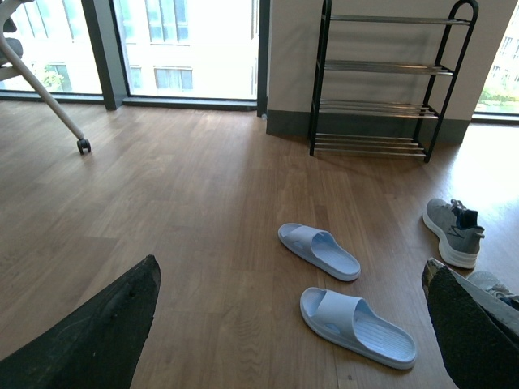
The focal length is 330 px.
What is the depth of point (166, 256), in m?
0.80
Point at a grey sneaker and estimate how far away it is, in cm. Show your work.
Pixel: (452, 222)
Endpoints: (443, 258), (460, 202)
Apparent span = √((460 − 443)² + (258 − 202)²) = 59 px
Physical span ≈ 14.9 cm
Distance from the camera = focal length × physical span ÷ apparent span = 330 × 14.9 ÷ 59 = 83.3 cm
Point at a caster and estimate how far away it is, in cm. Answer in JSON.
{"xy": [83, 143], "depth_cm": 135.4}
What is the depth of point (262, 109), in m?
1.64
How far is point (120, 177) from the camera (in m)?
1.16
